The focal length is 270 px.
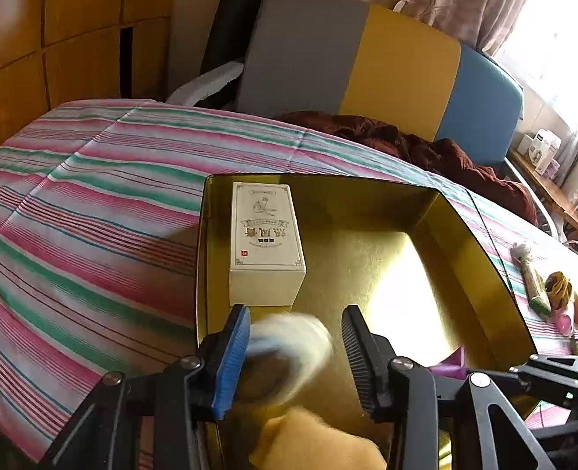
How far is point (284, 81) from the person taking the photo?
33.71 inches

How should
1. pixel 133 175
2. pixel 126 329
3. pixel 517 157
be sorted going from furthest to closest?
1. pixel 517 157
2. pixel 133 175
3. pixel 126 329

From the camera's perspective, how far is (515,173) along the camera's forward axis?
797 millimetres

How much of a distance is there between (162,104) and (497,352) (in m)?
0.669

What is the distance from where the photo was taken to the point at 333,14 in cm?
70.2

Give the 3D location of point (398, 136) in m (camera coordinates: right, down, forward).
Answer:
(0.294, -0.269, 0.650)

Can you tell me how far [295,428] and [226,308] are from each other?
4.70 inches

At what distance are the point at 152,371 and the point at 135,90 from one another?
3.817 ft

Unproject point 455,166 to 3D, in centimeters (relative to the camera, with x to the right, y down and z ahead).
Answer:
(50.2, -20.9, 68.0)

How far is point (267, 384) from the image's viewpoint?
0.122 meters

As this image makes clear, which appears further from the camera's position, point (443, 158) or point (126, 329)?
point (443, 158)

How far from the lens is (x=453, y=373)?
0.460 ft

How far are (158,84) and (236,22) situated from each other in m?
0.523

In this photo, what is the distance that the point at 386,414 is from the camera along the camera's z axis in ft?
0.201

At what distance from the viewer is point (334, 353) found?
0.194m

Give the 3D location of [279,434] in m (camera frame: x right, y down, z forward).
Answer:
(-0.005, 0.089, 0.096)

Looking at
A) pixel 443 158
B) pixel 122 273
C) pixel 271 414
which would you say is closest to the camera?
pixel 271 414

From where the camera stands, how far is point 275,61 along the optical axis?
2.685 ft

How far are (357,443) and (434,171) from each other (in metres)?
0.791

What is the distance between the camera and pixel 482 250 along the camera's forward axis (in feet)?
0.772

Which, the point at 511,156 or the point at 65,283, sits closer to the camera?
the point at 65,283

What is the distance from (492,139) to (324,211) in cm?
102.8

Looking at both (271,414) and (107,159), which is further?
(107,159)
